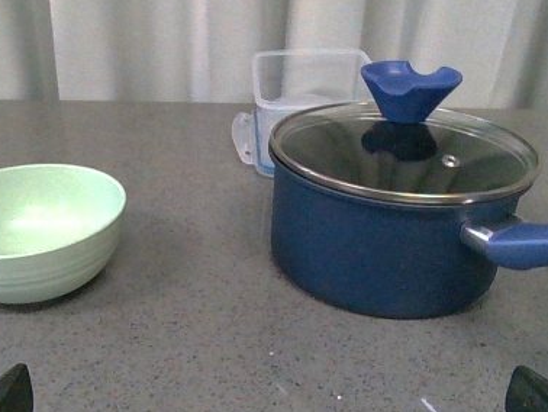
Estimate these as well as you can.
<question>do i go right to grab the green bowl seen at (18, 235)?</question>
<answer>No</answer>
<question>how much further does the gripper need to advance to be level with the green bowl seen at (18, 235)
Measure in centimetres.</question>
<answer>Approx. 29.5 cm</answer>
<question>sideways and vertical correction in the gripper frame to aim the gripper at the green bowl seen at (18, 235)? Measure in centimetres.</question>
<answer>15.0 cm left, 13.2 cm down</answer>
